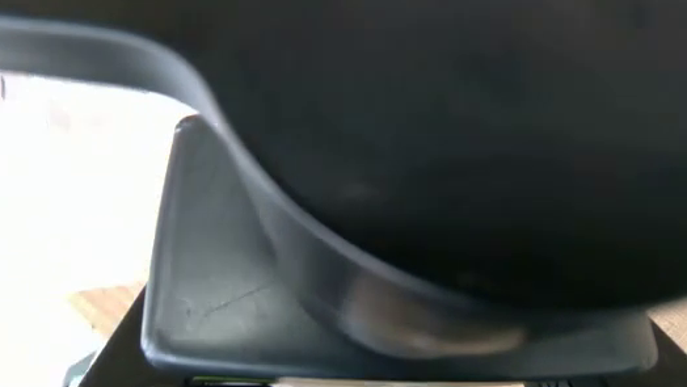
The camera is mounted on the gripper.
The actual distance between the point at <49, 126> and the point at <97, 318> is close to 13.4 cm.
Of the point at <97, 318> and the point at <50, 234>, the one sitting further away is the point at <97, 318>.
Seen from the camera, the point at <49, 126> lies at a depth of 27.5 cm.
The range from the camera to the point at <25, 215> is 24.7 cm.
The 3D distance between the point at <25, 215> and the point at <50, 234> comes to 2.2 cm.
